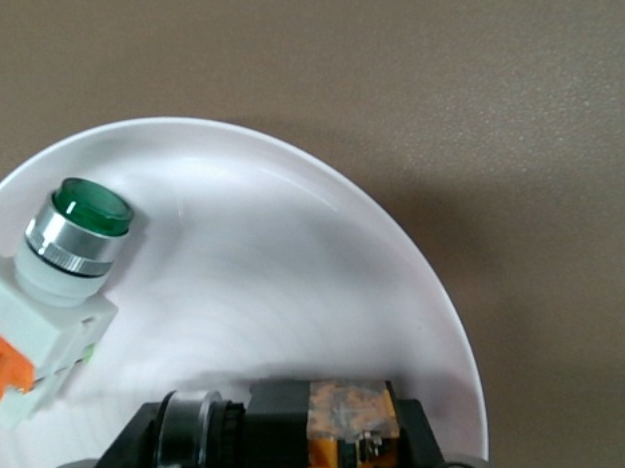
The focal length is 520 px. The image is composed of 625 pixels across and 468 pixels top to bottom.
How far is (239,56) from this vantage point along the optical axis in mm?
165

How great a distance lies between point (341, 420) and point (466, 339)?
4.2cm

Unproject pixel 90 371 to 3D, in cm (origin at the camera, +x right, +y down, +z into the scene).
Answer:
(-8.0, 5.0, 18.6)

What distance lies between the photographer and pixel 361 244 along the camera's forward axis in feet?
0.516

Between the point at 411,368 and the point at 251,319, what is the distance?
5.4 centimetres

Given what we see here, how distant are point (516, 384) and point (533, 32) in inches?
4.10

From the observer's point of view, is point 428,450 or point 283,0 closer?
point 428,450

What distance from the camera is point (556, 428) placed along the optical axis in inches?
6.11

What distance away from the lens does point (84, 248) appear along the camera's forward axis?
155mm

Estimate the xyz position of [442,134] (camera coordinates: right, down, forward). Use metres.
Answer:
(0.039, -0.030, 0.154)

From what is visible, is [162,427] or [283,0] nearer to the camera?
[162,427]

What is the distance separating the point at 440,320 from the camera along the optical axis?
151 millimetres

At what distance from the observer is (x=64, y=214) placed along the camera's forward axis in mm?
153

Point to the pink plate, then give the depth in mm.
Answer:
(286, 258), 165 mm

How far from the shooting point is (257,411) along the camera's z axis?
0.141 metres

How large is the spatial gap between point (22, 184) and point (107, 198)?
1.06 inches

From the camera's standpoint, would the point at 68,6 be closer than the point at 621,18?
No

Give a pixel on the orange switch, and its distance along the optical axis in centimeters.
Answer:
[325, 451], 13.2 centimeters

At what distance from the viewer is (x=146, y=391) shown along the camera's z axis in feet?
0.598
